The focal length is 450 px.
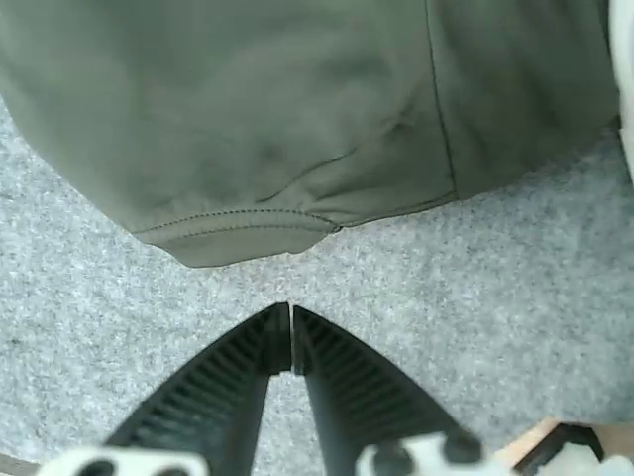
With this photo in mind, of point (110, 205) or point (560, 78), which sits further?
point (110, 205)

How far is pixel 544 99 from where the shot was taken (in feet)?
0.526

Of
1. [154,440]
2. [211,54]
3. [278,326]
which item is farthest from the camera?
[211,54]

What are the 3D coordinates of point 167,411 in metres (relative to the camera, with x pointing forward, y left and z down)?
(0.089, 0.029, 0.034)

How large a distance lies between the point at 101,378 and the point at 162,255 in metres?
0.083

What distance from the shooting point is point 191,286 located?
0.218m

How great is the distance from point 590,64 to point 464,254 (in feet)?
0.266

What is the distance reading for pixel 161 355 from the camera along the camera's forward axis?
23.1cm

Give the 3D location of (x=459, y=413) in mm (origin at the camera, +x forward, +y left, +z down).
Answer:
(199, -64, 77)

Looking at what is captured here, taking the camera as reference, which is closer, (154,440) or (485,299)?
(154,440)

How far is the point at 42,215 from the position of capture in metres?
0.228

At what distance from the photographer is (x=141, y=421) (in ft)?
0.280

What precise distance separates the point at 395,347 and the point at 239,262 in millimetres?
82

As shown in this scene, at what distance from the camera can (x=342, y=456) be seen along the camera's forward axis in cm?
8.1

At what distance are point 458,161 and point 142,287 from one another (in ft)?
0.526

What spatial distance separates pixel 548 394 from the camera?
0.188 m

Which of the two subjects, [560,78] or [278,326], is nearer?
[278,326]

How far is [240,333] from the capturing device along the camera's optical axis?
4.61 inches

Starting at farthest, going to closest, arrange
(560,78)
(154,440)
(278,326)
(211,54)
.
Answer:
(211,54), (560,78), (278,326), (154,440)

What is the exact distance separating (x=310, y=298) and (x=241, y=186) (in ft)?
0.201

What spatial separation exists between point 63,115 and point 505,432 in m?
0.228

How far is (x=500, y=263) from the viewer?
183 mm

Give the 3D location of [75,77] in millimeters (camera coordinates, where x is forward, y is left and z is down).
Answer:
(178, 95, -64)
